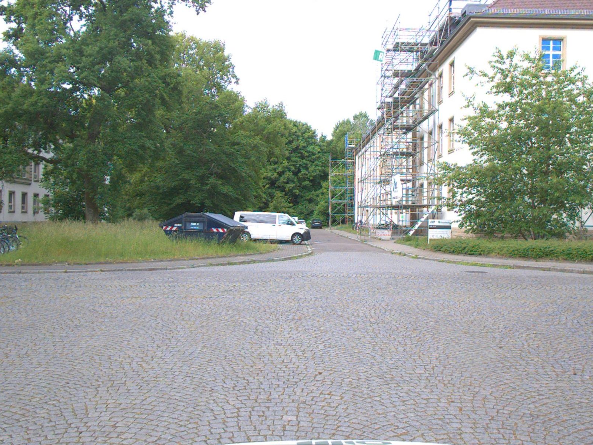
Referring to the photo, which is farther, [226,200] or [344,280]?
[226,200]

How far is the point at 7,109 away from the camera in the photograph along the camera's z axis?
37653mm

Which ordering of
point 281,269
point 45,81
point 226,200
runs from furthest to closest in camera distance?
point 226,200 > point 45,81 > point 281,269

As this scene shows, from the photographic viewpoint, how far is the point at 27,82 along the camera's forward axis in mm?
41399

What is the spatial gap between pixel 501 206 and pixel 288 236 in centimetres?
1534

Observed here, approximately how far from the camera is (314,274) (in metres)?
16.0

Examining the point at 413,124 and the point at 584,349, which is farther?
the point at 413,124

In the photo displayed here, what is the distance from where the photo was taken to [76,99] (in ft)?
148

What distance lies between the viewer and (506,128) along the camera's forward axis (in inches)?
1059

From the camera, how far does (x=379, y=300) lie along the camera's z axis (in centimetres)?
1112

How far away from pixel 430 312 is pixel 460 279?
17.7ft

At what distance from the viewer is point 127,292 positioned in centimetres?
1245

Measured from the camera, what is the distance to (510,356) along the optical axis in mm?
6801

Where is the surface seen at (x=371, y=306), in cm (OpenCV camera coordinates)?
(130, 138, 1034)

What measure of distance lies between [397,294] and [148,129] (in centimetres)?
3453

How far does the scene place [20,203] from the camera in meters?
66.3

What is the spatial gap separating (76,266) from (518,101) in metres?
19.7

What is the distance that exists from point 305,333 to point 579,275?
12.2m

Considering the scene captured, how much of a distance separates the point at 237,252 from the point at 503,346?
18.5 metres

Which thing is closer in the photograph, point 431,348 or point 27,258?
point 431,348

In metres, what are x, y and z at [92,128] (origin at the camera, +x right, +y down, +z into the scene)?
(-13.27, -5.83, 39.27)

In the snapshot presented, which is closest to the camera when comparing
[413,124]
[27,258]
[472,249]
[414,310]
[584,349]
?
[584,349]

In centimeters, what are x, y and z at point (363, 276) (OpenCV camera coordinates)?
(178, 136, 1582)
